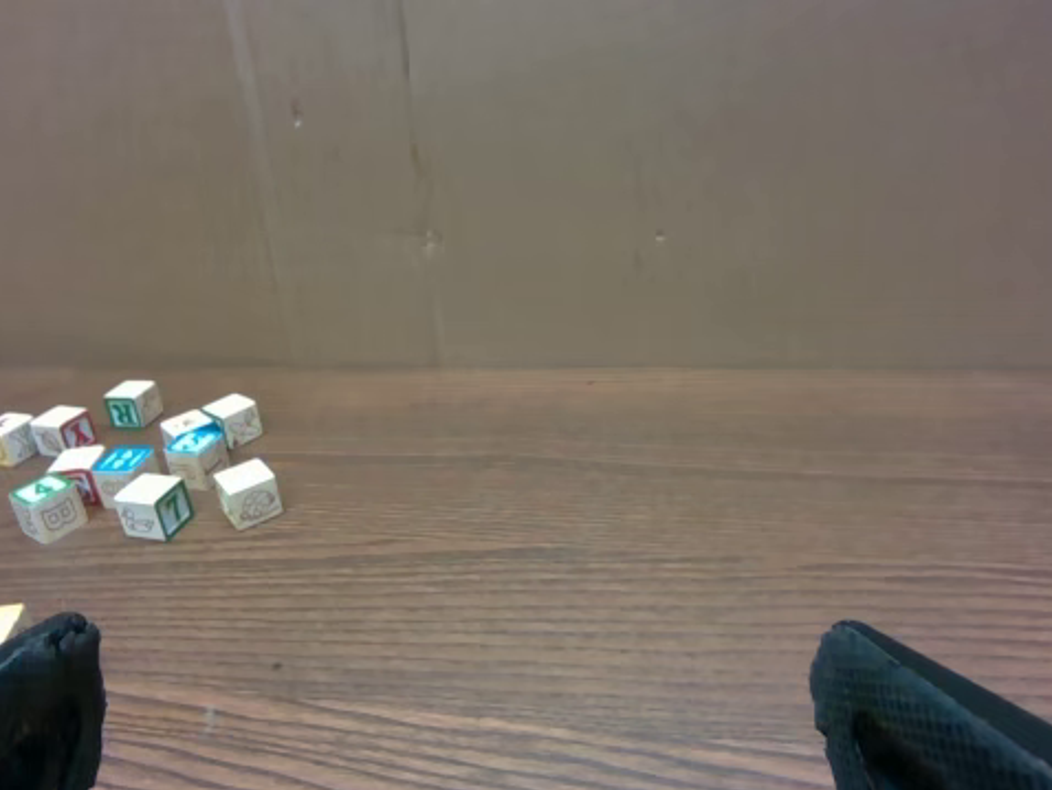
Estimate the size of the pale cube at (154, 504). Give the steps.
Actual size: about 3.9 cm
Opposite edges: (154, 474), (154, 538)
Size in the image = 538 - 474 = 64 px
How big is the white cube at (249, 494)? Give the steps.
Actual size: about 3.9 cm
Opposite edges: (239, 464), (259, 522)
Size in the image = sqrt((259 - 239)^2 + (522 - 464)^2) = 61 px
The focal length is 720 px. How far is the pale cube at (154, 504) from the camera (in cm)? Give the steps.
Distance = focal length * actual size / size in the image = 720 * 3.9 / 64 = 43.9 cm
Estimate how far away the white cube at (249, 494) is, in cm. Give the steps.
Distance = focal length * actual size / size in the image = 720 * 3.9 / 61 = 46.0 cm
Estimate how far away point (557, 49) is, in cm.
52.8
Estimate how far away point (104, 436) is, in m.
0.584
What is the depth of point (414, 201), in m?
0.600
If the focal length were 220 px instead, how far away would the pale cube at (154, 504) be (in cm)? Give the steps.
Distance = focal length * actual size / size in the image = 220 * 3.9 / 64 = 13.4 cm
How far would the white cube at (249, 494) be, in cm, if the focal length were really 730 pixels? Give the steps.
Distance = focal length * actual size / size in the image = 730 * 3.9 / 61 = 46.7 cm
